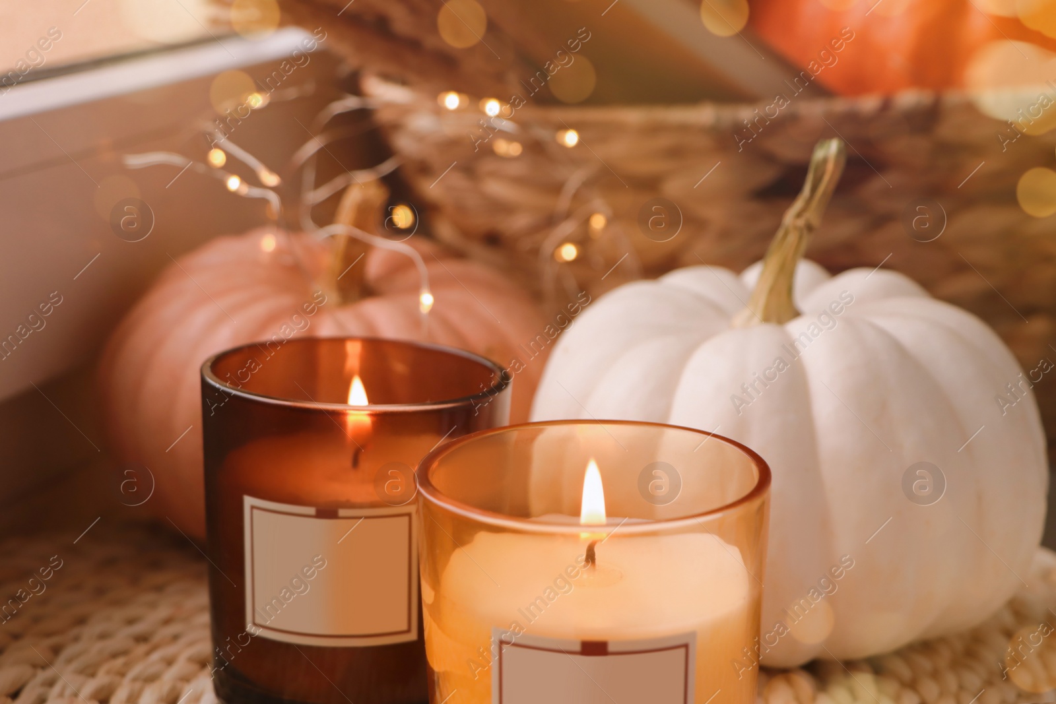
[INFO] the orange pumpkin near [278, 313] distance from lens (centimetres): 50.9
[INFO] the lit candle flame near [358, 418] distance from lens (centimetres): 36.5
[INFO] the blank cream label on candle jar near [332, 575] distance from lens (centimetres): 36.6
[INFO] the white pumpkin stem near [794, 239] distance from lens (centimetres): 43.6
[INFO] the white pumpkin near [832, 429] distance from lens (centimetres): 41.1
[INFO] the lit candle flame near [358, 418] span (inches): 0.9
